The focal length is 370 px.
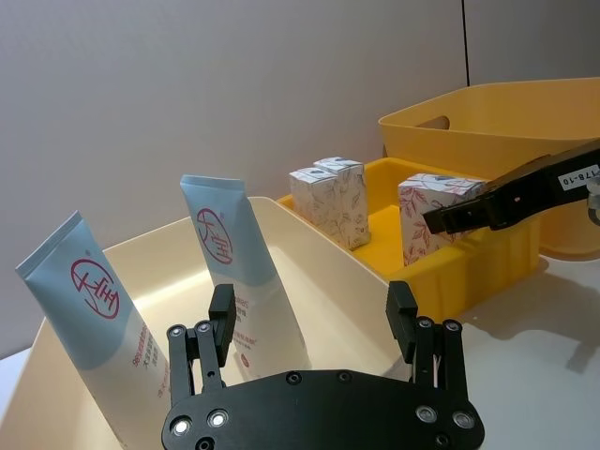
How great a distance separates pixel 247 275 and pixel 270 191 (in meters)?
0.292

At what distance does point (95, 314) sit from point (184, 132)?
291 millimetres

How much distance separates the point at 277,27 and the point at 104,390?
0.413m

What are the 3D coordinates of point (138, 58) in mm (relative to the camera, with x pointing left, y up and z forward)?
(173, 180, 393)

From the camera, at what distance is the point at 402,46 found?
1.667ft

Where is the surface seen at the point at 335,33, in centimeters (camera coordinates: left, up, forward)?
(-4.6, 24.6, 46.6)

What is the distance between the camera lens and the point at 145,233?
17.55 inches

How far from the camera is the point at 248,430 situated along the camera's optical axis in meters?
0.106

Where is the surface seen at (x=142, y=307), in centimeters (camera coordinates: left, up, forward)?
(18.7, -9.7, 43.9)

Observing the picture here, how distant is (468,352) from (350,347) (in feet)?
0.293

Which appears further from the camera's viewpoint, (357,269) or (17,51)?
(17,51)

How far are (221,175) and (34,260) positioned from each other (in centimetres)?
31.1

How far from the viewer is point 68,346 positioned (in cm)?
17.9

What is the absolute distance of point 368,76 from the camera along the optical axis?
0.503 metres

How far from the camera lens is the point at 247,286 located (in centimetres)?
22.1

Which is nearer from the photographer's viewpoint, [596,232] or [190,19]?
[596,232]

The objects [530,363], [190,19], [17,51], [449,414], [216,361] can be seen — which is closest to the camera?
[449,414]

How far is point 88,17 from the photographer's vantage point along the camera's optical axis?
0.365m

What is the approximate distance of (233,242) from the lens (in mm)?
213

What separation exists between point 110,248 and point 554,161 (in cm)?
43.5

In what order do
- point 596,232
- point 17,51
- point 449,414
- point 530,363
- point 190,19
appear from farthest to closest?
point 190,19
point 17,51
point 596,232
point 530,363
point 449,414

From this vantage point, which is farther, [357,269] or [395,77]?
[395,77]

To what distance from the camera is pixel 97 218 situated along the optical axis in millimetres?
426
